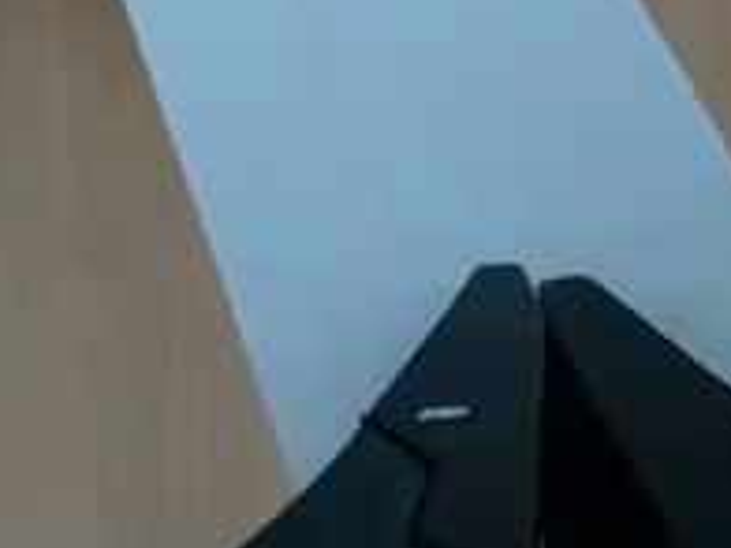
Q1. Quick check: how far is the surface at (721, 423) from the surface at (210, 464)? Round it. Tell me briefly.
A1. roughly 4 in

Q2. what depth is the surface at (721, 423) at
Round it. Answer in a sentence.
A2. The camera is 3 in from the surface at (721, 423).

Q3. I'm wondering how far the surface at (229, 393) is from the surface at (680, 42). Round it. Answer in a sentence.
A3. That's roughly 3 in.

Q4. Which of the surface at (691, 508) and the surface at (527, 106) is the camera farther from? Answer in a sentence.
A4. I think the surface at (527, 106).

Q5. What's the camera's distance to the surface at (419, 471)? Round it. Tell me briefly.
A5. About 3 in.

